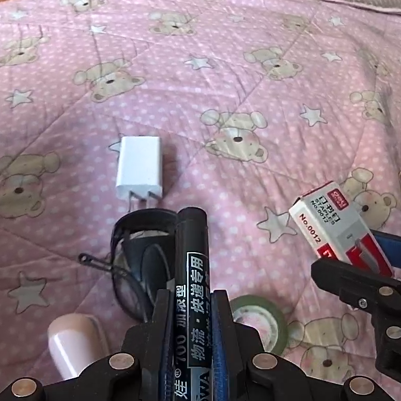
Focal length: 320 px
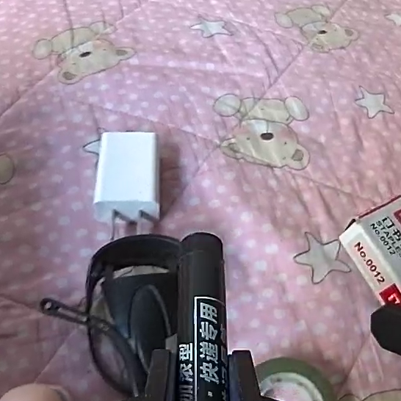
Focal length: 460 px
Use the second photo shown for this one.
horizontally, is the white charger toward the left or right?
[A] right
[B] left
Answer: B
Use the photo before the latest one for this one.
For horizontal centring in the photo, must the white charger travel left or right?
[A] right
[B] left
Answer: A
